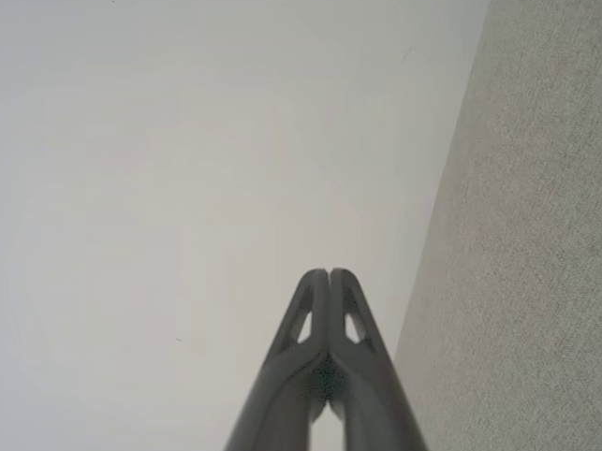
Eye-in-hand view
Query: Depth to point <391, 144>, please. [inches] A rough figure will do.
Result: ~24 in.
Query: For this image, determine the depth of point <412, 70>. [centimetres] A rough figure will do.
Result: ~58 cm.
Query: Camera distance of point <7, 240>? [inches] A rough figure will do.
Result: ~24 in.
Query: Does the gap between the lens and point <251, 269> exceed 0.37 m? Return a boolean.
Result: True
